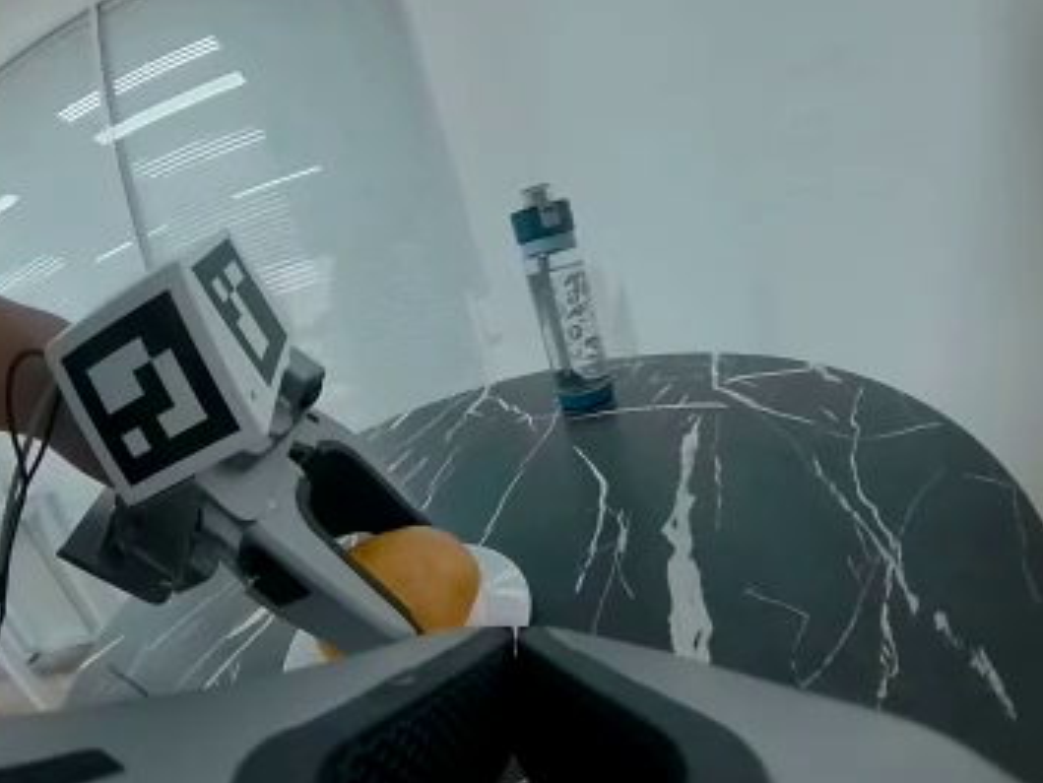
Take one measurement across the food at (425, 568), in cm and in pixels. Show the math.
Actual span ≈ 5.7 cm
Edge pixels: (389, 532), (468, 612)
Apparent span = √((468 - 389)² + (612 - 532)²) = 112 px
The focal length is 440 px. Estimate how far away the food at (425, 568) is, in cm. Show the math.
Depth = focal length × actual span / apparent span = 440 × 5.7 / 112 = 22.4 cm
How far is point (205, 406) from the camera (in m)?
0.130
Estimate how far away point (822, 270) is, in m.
0.482
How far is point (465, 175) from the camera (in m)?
1.352
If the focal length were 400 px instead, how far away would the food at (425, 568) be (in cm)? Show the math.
Depth = focal length × actual span / apparent span = 400 × 5.7 / 112 = 20.4 cm
